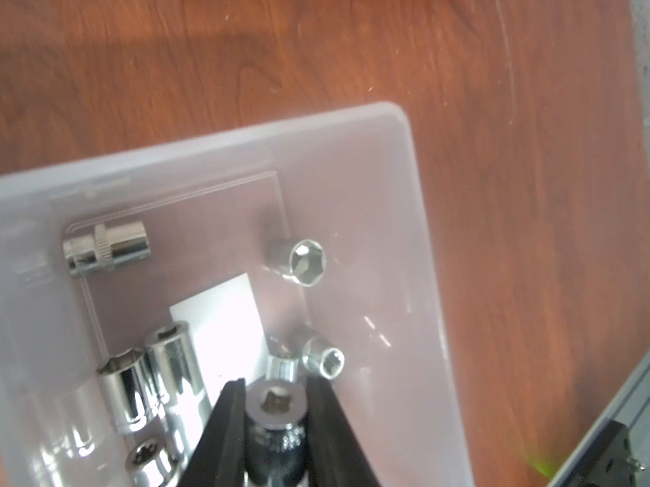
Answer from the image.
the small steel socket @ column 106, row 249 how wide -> About 0.016 metres.
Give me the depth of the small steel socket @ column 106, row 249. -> Depth: 0.116 metres.
